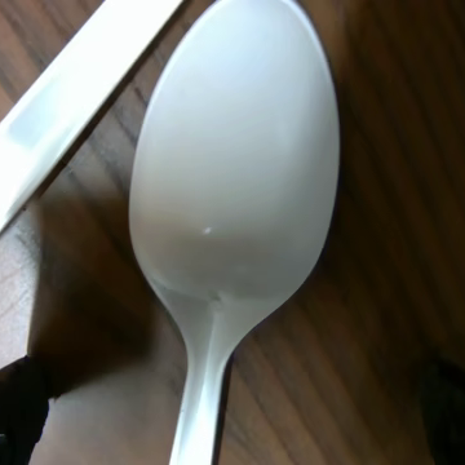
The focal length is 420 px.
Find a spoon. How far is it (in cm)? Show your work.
Pixel: (235, 173)
Edge pixels: (131, 226), (324, 238)
Size in the image = √((324 - 131)² + (238 - 226)²) = 193 px
True size ≈ 3.9 cm
Depth = focal length · true size / size in the image = 420 · 3.9 / 193 = 8.5 cm
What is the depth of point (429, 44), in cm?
7.2
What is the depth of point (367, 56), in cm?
7.3
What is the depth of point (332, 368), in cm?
9.5
